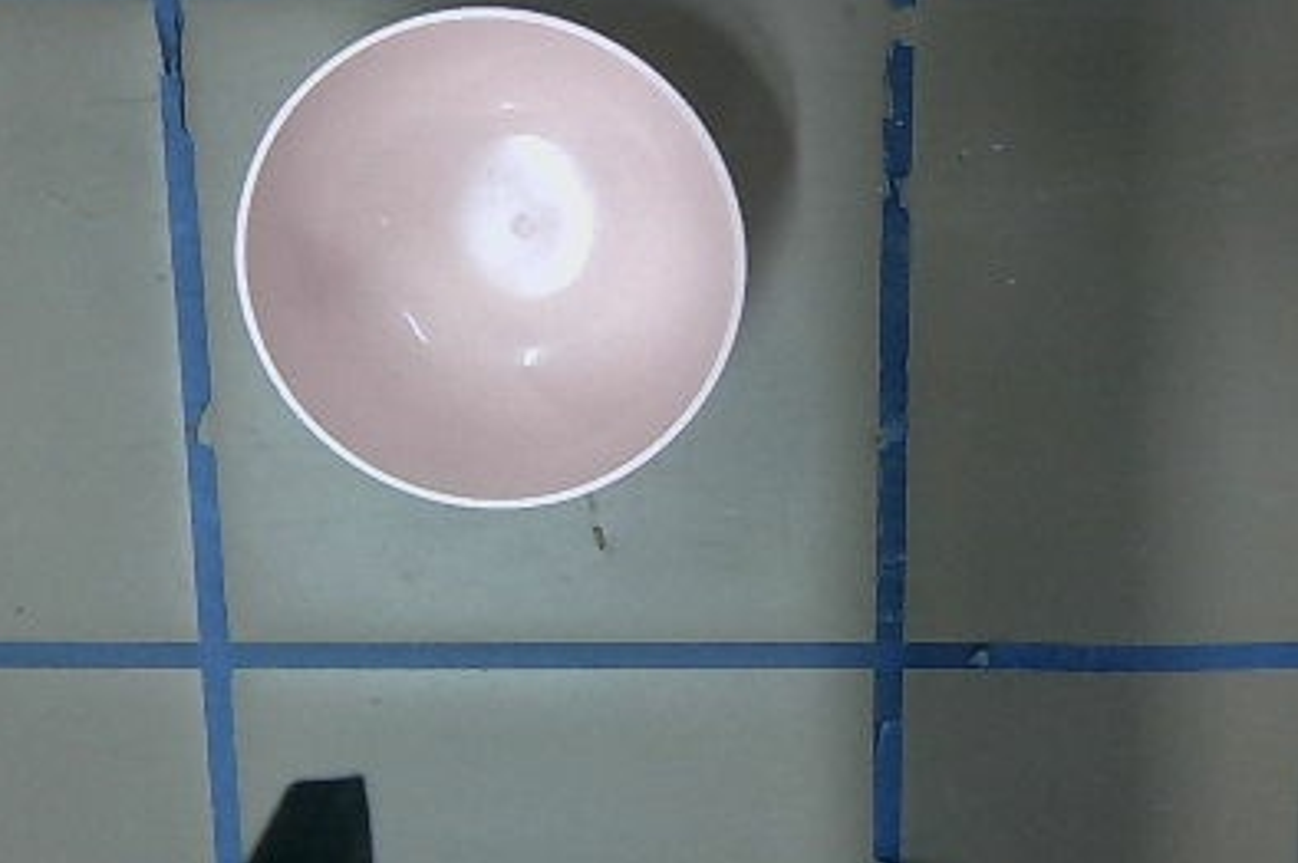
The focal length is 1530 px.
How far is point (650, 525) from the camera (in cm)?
53.5
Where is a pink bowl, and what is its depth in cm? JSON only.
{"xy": [489, 219], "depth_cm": 50.7}
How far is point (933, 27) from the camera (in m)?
0.50
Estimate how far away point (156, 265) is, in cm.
52.0
